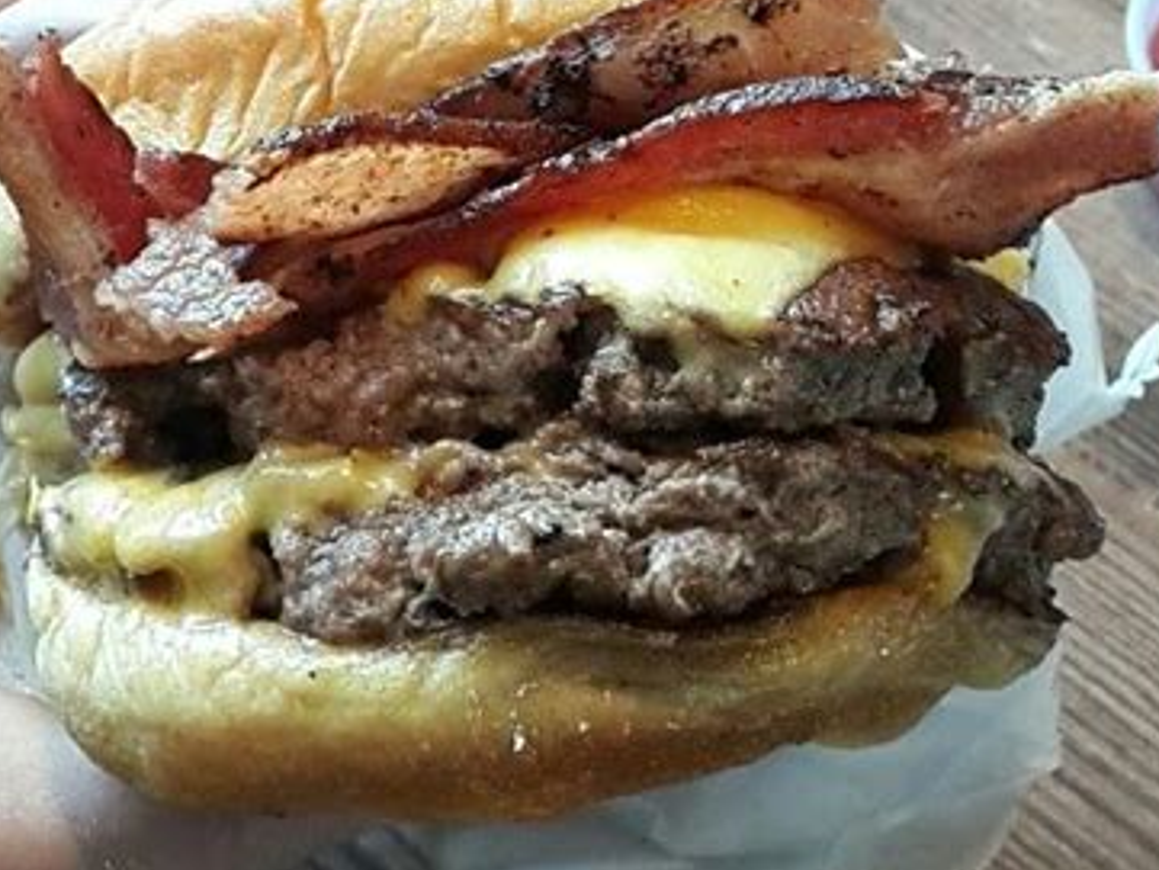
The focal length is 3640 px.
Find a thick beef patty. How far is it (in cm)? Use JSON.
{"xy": [595, 377], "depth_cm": 33.0}
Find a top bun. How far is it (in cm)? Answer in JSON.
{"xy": [351, 30], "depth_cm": 35.9}
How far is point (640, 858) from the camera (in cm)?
37.3
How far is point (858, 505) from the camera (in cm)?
32.9
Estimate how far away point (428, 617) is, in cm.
32.5
